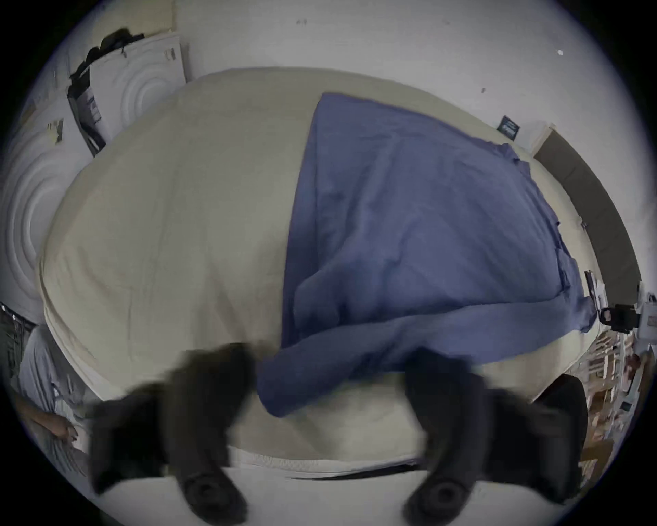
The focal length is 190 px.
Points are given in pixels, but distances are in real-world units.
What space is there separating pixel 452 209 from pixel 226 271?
0.249 m

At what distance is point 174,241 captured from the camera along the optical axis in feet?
0.407

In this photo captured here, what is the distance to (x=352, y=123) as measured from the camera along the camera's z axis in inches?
9.22

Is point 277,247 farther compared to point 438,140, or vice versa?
point 438,140

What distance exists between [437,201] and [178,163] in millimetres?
317

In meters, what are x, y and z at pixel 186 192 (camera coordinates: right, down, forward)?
(-0.138, -0.068, 0.147)

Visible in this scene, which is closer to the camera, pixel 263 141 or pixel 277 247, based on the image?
pixel 277 247

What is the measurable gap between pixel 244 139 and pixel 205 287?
188 mm

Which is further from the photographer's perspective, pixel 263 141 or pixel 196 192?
pixel 263 141

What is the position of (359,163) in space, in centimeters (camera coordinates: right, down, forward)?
(3.7, -12.2, 21.4)

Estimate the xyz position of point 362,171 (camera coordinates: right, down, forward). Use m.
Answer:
(0.039, -0.108, 0.209)

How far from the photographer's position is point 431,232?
0.188 meters

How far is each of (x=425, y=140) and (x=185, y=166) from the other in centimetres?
33.7

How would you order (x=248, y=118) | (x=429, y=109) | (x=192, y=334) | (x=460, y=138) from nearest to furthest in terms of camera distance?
(x=192, y=334) < (x=248, y=118) < (x=460, y=138) < (x=429, y=109)

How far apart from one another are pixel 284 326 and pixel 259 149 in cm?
18.7

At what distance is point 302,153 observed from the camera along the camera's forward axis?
187mm

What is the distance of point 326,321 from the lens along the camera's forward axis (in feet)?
0.451

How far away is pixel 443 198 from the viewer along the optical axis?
0.209m

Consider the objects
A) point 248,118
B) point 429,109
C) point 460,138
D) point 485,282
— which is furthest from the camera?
point 429,109

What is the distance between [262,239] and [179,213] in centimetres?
8.9

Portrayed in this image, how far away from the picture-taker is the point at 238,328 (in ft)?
0.354

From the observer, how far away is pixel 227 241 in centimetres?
13.0

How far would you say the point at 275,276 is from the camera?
0.125 metres
